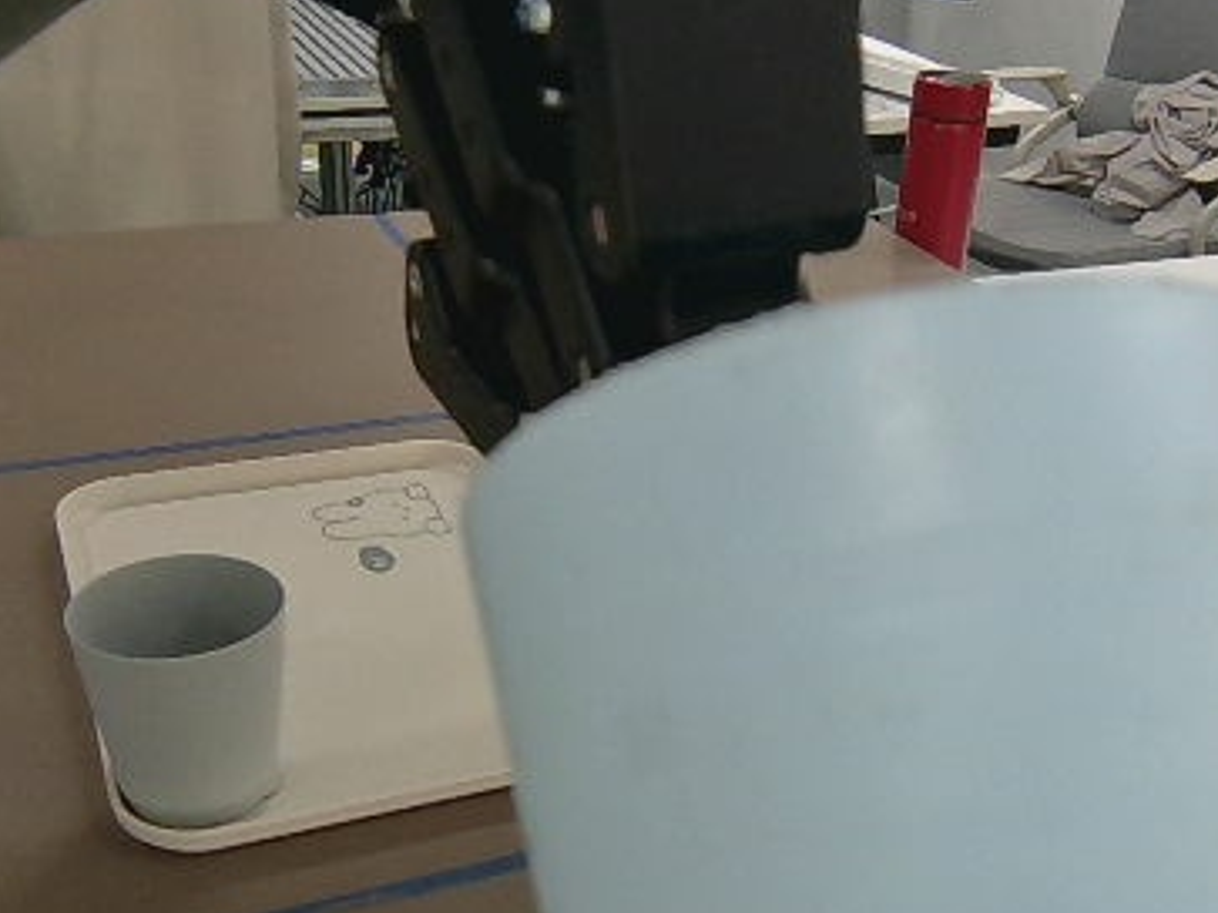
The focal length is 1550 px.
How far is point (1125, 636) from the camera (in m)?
0.121
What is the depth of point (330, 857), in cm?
58.1
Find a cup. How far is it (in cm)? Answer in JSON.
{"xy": [192, 756], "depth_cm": 56.6}
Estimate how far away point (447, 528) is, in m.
0.808
